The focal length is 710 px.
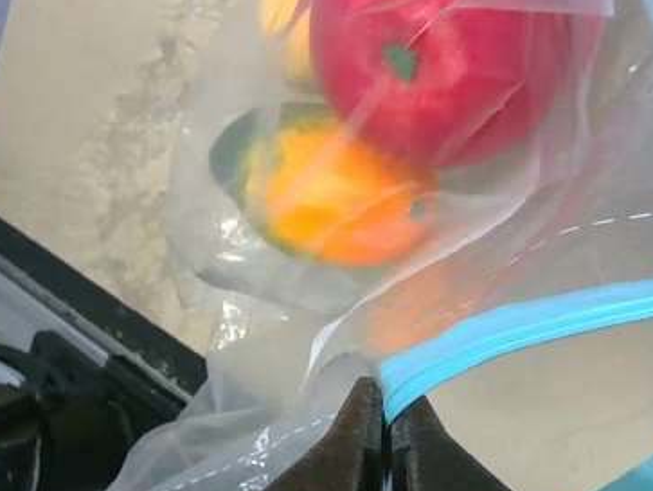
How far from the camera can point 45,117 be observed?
0.549 m

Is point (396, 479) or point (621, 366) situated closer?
point (396, 479)

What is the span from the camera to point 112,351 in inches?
19.39

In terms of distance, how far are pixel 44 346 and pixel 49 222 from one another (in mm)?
91

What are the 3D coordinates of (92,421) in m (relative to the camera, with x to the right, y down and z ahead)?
(-0.141, 0.107, 0.432)

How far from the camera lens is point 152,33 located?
1.599ft

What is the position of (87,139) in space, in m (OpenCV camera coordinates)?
(-0.166, -0.073, 0.520)

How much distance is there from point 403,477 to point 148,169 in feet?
1.375

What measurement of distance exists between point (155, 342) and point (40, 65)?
23.3 centimetres

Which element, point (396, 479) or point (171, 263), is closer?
point (396, 479)

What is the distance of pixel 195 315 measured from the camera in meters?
0.450

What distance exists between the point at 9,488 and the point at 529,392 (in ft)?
0.868

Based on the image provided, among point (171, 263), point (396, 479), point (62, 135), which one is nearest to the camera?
point (396, 479)

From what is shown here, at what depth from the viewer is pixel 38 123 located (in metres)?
0.553

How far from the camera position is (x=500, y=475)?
32.7cm

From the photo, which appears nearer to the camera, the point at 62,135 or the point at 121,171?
the point at 121,171

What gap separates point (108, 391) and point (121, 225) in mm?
111

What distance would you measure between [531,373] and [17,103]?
0.444 m

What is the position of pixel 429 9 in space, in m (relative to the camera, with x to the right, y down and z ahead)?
(0.029, -0.066, 0.203)

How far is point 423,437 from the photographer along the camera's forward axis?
0.341ft

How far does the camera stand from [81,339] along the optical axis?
0.506m

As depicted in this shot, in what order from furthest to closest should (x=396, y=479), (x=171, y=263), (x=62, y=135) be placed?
(x=62, y=135), (x=171, y=263), (x=396, y=479)

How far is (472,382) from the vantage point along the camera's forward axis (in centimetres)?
34.0
